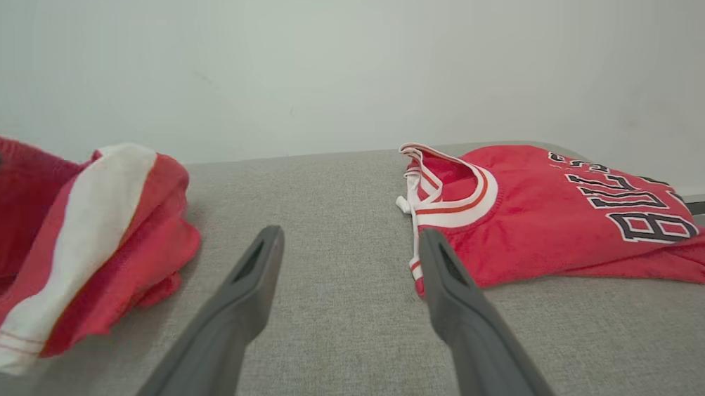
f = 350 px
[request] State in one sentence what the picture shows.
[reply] The picture shows a gripper's two fingers in front of a red sports jersey and another red and white cloth item on a gray surface.
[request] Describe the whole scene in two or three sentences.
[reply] A red Bulls jersey with white trim and black-and-white lettering lies on a gray fabric surface at the right, while a bunched red and white cloth item sits at the left. Two dark gripper fingers reach in from the bottom of the view. A plain pale wall fills the background.
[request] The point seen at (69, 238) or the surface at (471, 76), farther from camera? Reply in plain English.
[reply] The surface at (471, 76) is deeper.
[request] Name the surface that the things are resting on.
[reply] They are on a gray, fabric-covered surface.
